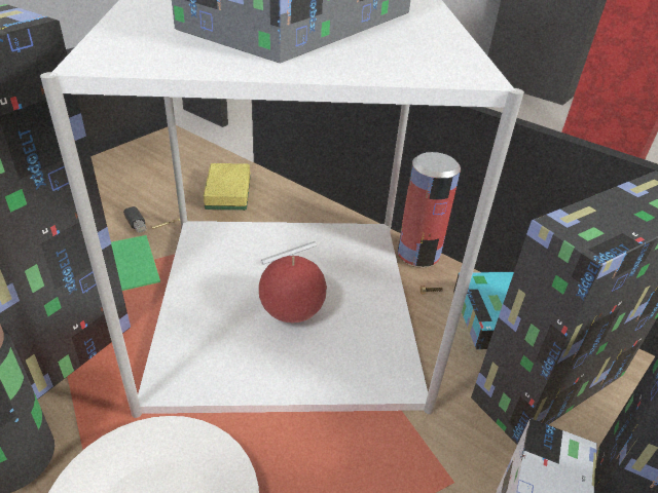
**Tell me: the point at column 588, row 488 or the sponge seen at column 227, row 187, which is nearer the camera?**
point at column 588, row 488

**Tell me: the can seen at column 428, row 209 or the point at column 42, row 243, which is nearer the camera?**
point at column 42, row 243

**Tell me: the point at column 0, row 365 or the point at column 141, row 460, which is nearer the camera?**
point at column 0, row 365

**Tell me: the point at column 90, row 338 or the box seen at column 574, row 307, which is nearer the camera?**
box seen at column 574, row 307

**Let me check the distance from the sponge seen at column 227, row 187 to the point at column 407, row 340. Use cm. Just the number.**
33.6

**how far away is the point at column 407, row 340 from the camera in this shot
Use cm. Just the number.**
56.5

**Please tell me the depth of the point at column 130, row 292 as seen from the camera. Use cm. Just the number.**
61.2

